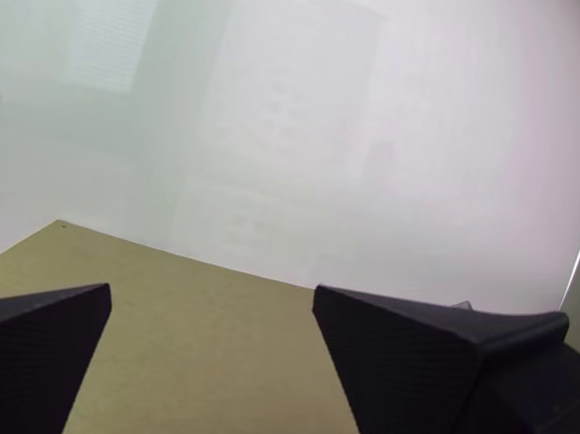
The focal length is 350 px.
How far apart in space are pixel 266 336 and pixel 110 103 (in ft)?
1.383

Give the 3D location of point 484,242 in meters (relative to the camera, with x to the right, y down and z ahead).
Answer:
(0.462, 0.062, 0.710)

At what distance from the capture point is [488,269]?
73.3cm

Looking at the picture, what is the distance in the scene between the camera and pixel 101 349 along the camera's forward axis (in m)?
0.262

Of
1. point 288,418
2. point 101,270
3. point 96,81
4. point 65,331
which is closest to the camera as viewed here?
point 65,331

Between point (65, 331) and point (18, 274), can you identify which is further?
point (18, 274)

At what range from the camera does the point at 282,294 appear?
1.779 feet

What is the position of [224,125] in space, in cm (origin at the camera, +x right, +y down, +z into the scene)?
(-10.1, -14.6, 52.6)

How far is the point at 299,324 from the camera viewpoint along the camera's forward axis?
46.1 cm

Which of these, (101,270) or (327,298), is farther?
(101,270)

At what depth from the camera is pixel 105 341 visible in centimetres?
27.5

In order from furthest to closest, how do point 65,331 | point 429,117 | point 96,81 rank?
point 429,117 > point 96,81 > point 65,331

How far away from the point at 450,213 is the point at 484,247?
15.7 cm

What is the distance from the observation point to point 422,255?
0.669m

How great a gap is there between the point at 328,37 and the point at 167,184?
0.372m

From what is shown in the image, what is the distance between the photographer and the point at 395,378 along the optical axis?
7.0 cm

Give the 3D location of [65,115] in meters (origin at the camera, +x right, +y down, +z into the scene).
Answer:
(-0.360, -0.169, 0.458)

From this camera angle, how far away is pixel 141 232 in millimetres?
531

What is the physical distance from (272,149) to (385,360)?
0.502 metres

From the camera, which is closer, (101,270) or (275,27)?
(101,270)

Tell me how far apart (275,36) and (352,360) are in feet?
1.777

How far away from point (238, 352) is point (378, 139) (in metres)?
0.429

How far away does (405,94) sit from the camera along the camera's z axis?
0.588 metres
